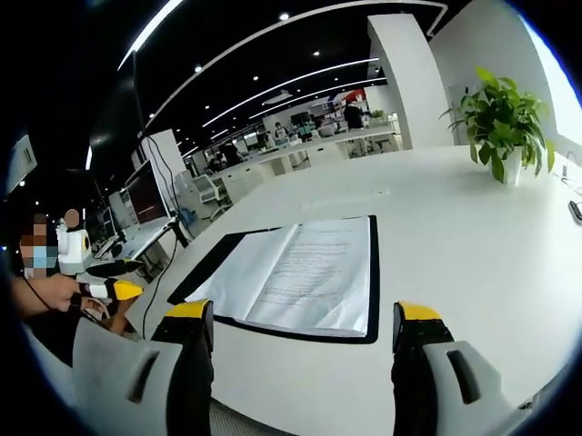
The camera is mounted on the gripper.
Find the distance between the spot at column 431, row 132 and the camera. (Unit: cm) about 202.6 centimetres
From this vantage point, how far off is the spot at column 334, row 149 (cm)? about 232.8 centimetres
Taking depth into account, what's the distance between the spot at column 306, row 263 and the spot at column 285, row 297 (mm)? about 85 millimetres
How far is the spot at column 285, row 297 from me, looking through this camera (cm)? about 29.4 centimetres
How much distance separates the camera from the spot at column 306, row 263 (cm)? about 35.8 centimetres
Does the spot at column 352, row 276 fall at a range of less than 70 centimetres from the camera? yep
